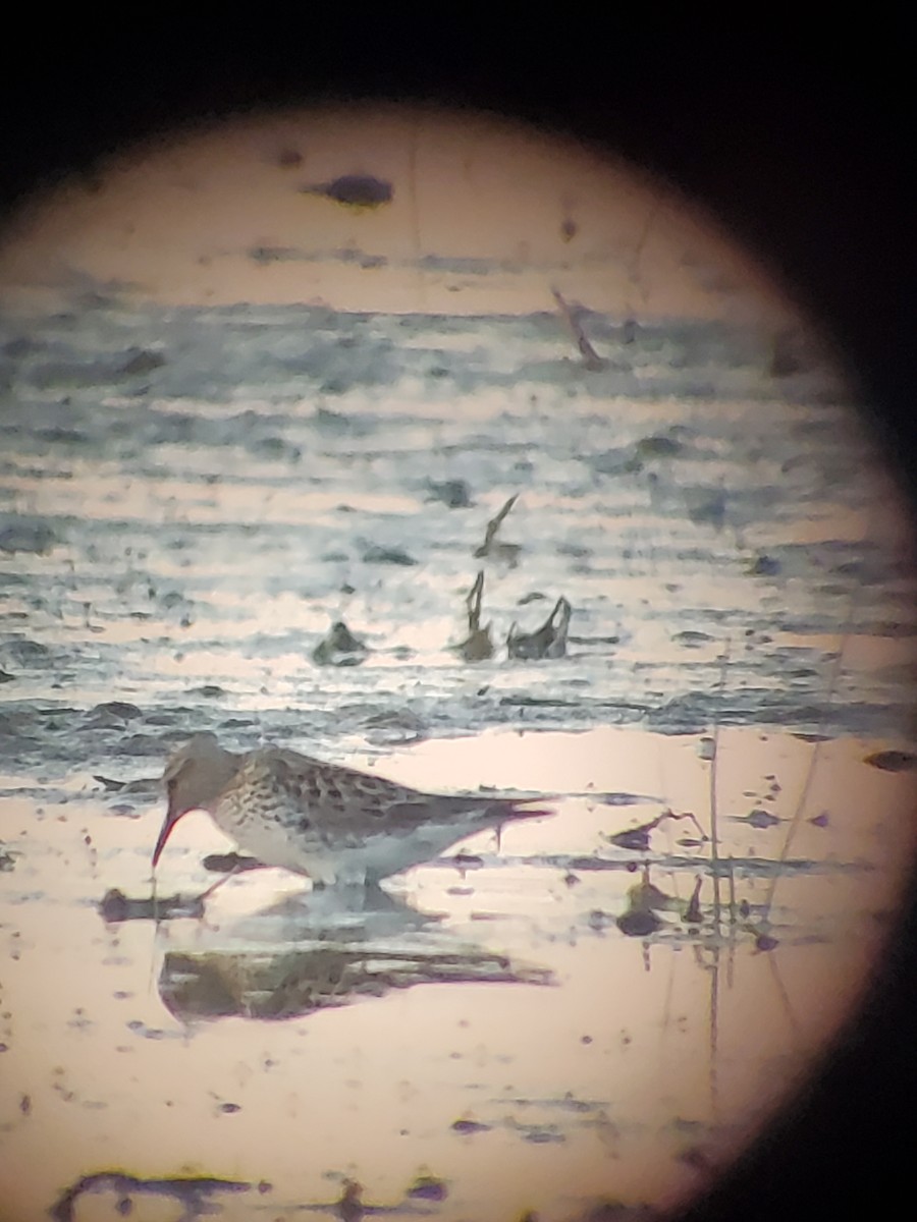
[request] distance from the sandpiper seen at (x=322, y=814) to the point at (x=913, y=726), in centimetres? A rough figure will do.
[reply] 26
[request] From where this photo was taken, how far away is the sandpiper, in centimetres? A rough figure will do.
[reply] 70
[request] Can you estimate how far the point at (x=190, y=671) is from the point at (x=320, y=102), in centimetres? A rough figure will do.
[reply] 25
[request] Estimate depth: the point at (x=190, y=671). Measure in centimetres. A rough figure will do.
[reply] 70
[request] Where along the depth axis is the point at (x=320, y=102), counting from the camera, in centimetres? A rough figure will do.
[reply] 69
